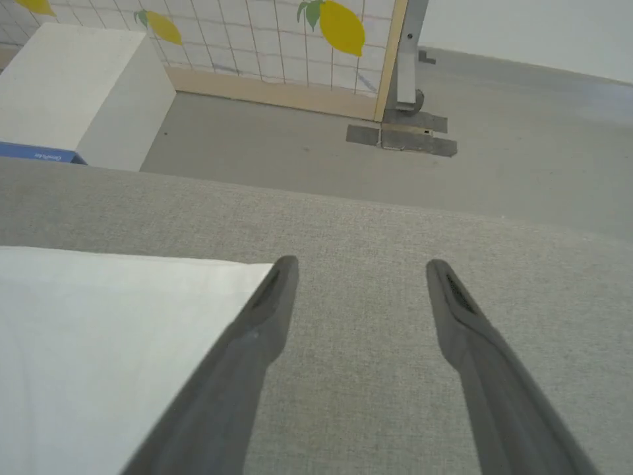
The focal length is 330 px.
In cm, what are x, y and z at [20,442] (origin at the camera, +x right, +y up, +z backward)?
(-14.8, -10.2, -16.9)

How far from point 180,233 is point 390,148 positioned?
58.1 cm

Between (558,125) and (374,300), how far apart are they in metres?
0.850

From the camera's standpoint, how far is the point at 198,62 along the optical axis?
0.689 m

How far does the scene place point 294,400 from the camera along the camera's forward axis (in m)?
0.178

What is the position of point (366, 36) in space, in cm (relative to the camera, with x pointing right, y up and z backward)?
(8.8, 35.5, -56.4)

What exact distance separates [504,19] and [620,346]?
0.702m

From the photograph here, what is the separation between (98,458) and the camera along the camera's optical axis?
16.5 cm

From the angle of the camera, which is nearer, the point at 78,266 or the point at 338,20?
the point at 78,266

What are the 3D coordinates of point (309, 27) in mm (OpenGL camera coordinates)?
(-12, 369, -570)

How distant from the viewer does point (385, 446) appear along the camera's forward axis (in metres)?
0.168

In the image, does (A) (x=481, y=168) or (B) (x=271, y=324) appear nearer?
(B) (x=271, y=324)

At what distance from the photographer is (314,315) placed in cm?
20.1

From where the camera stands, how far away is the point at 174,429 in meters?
0.056

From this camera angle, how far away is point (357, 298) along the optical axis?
207 millimetres

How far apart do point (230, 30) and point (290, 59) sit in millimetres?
117

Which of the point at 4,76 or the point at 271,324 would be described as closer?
the point at 271,324

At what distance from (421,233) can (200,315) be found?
0.159 m

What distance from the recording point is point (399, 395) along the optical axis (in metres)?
0.180

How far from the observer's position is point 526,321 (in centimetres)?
20.3

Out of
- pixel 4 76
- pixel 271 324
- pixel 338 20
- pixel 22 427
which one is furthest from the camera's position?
pixel 4 76

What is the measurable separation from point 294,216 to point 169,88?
679 mm

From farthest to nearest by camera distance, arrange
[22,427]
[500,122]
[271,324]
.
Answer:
[500,122]
[22,427]
[271,324]
